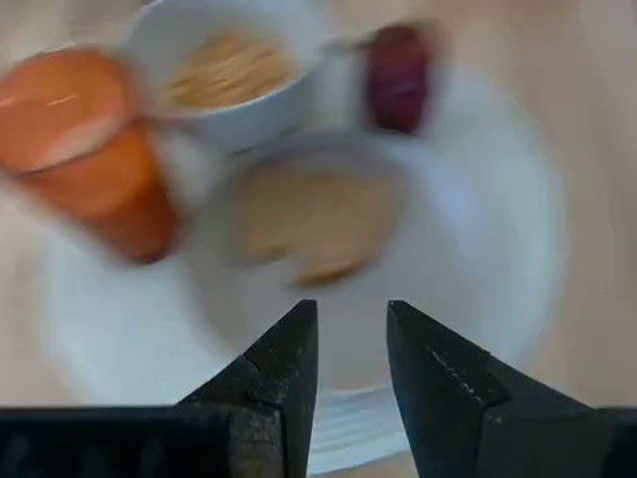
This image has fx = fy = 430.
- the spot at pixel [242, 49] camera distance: 0.335 m.
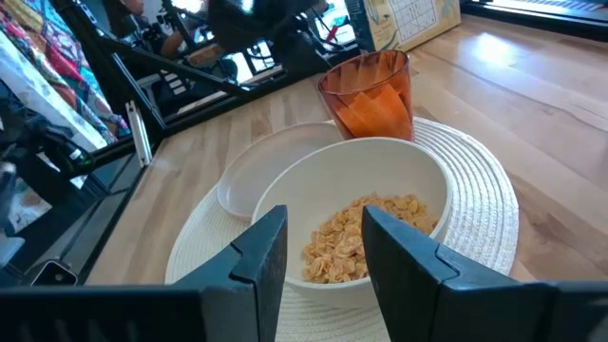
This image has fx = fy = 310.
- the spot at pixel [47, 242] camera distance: 2.422 m.
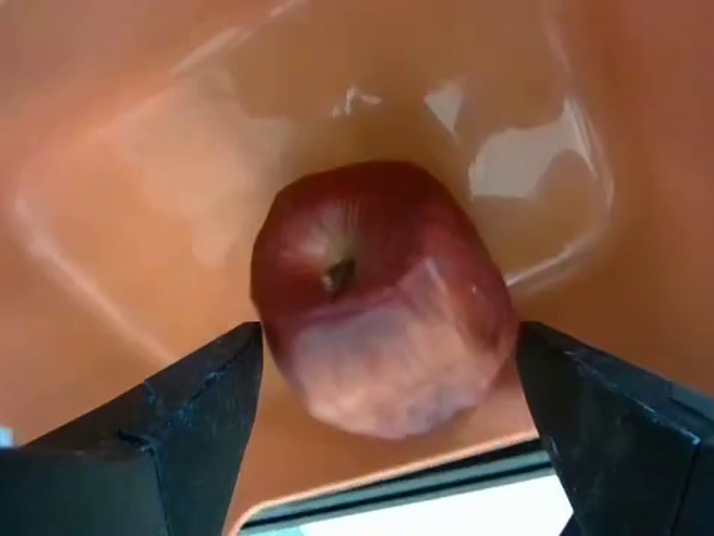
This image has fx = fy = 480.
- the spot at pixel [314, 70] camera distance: 0.137 m.
